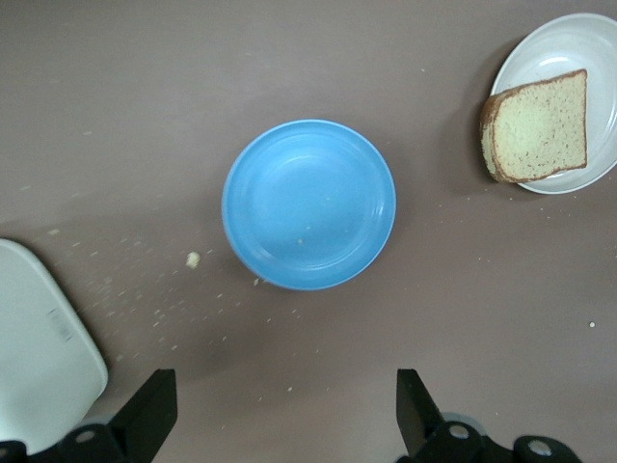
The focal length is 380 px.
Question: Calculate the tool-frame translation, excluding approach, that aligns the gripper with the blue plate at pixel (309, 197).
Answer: Shift 0.3 inches to the right and 3.2 inches up.

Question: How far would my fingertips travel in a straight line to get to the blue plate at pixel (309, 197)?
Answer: Estimated at 11.6 inches.

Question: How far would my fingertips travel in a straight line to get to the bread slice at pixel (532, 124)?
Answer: Estimated at 16.0 inches.

